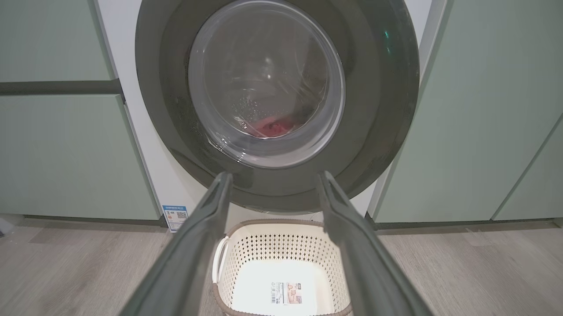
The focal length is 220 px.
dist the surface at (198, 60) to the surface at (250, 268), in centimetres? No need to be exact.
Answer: My estimate is 55 centimetres.
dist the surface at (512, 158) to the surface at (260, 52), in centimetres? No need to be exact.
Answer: My estimate is 72 centimetres.
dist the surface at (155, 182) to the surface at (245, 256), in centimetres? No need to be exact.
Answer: My estimate is 32 centimetres.
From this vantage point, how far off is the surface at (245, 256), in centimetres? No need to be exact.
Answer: Around 60 centimetres.
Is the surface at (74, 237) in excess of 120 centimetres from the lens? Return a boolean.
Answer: False
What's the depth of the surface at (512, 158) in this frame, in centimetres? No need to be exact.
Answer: Roughly 56 centimetres.
